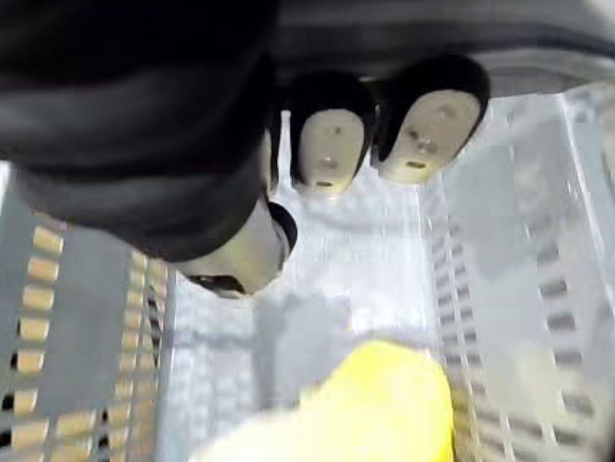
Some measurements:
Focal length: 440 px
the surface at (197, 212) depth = 6.6 cm
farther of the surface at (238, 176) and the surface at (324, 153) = the surface at (324, 153)
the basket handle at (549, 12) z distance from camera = 7.9 cm
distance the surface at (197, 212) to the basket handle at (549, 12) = 6.9 cm
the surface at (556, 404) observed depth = 16.0 cm
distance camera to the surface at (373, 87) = 9.1 cm
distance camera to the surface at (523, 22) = 8.0 cm
